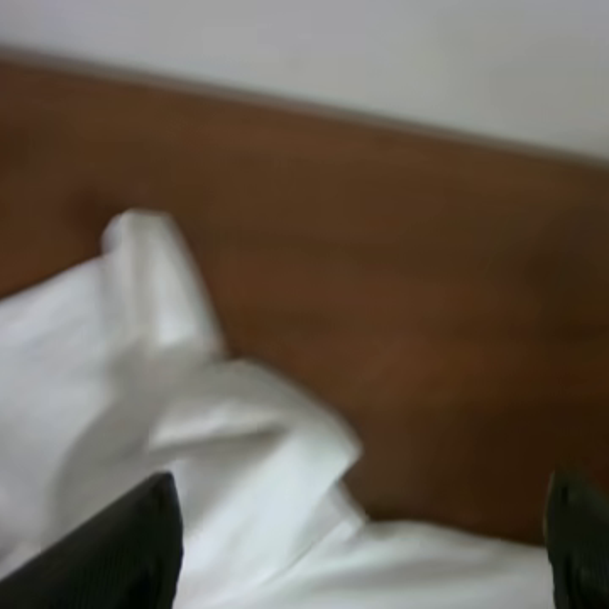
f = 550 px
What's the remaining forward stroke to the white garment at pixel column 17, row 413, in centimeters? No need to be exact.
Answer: 9cm
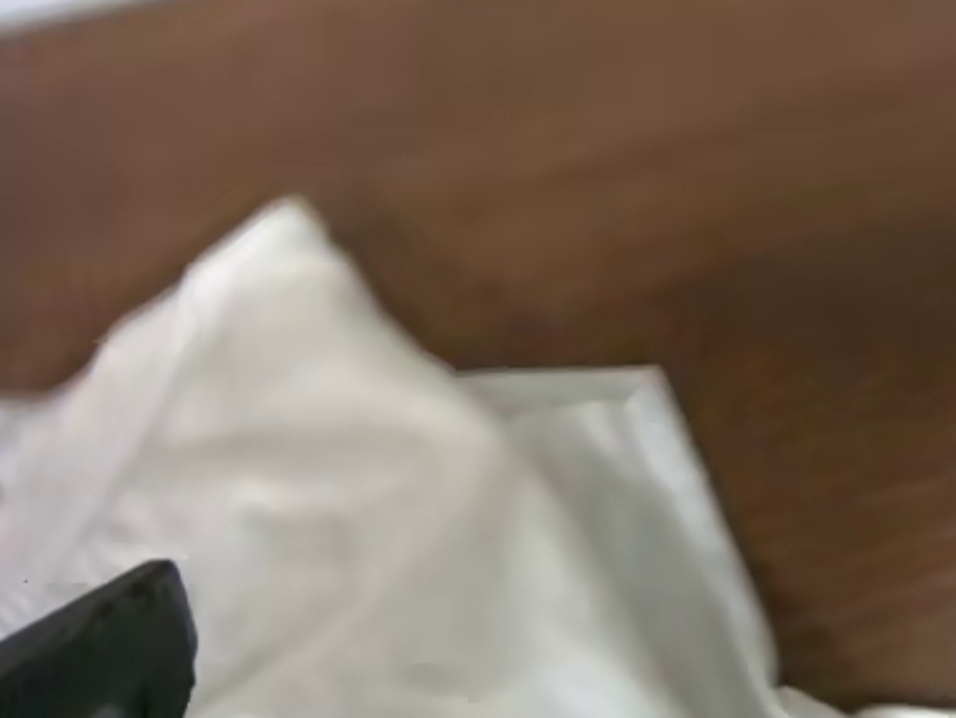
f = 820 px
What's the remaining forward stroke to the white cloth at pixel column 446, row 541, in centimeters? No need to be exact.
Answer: 6cm
